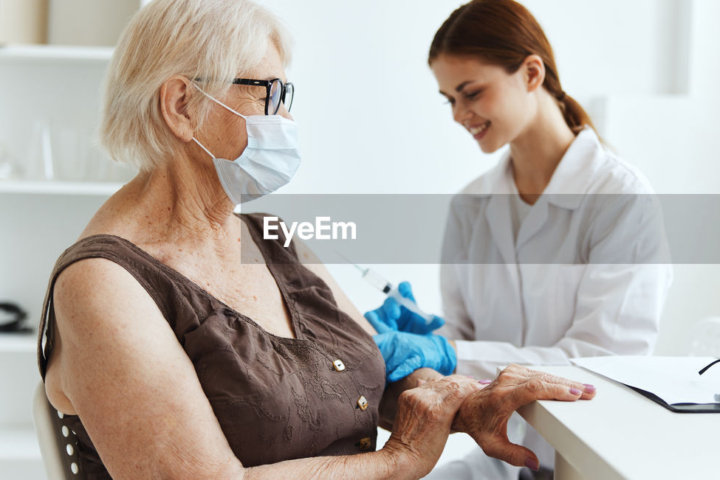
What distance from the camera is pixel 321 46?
2295 mm

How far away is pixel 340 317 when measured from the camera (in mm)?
1197

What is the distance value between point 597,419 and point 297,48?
5.75 ft

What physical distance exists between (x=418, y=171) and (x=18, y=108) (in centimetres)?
122

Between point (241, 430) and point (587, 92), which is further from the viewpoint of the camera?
point (587, 92)

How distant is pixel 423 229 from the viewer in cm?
237

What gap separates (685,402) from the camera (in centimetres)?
84

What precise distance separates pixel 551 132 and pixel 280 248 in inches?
28.8

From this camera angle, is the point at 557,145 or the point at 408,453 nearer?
the point at 408,453

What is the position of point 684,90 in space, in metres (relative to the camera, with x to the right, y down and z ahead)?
(1.02, -0.47, 2.31)

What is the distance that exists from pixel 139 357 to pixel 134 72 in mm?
430

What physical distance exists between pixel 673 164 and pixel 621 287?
3.40 feet

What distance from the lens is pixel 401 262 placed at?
2.39 m

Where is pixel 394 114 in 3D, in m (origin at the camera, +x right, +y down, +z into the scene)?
(0.11, -0.39, 2.33)

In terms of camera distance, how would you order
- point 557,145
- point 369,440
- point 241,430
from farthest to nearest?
1. point 557,145
2. point 369,440
3. point 241,430

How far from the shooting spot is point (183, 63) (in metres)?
1.05

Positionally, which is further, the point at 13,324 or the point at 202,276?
the point at 13,324

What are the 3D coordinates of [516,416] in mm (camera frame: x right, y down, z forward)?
(289, 327, 1368)

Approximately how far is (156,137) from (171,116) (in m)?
0.04

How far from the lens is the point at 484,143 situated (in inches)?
65.5

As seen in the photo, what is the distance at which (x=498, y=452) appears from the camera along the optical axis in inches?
41.4

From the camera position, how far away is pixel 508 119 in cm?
161

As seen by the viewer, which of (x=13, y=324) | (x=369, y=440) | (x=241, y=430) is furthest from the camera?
(x=13, y=324)
